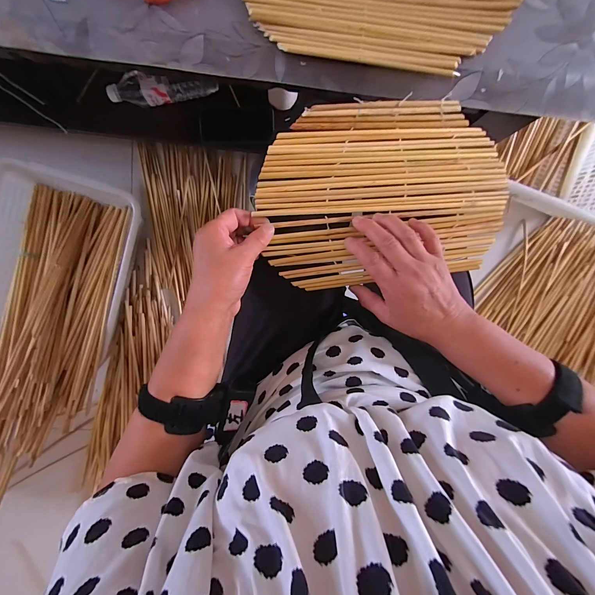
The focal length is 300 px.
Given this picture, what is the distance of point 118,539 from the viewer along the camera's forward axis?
0.210 m

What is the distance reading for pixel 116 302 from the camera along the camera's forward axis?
2.249 ft

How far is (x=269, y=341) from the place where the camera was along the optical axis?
37.2 centimetres

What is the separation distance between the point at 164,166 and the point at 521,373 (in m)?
0.843

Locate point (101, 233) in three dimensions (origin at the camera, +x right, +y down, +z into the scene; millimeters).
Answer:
(-479, -156, 719)

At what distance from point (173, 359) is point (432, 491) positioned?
0.757 ft

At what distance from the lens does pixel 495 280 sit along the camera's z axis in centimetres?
83.6

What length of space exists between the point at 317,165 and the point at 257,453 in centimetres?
27.7

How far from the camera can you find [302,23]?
303 millimetres

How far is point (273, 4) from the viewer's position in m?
0.300

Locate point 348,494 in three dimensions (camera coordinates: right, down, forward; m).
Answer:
(0.030, 0.117, 0.179)

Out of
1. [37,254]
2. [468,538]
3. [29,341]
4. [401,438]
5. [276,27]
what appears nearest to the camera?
[468,538]

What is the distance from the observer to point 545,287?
0.816m

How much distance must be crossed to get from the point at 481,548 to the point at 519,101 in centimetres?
41.9

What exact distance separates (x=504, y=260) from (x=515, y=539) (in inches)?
33.38

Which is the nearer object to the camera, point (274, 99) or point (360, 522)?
point (360, 522)

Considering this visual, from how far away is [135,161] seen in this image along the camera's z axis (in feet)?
2.504

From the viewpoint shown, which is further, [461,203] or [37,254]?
[37,254]

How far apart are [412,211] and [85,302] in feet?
2.346

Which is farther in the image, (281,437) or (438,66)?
(438,66)

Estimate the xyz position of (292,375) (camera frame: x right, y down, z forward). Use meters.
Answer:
(-0.007, 0.089, 0.342)

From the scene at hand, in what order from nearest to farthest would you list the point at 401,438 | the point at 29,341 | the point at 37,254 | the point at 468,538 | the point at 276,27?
1. the point at 468,538
2. the point at 401,438
3. the point at 276,27
4. the point at 29,341
5. the point at 37,254

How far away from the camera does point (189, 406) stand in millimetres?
283
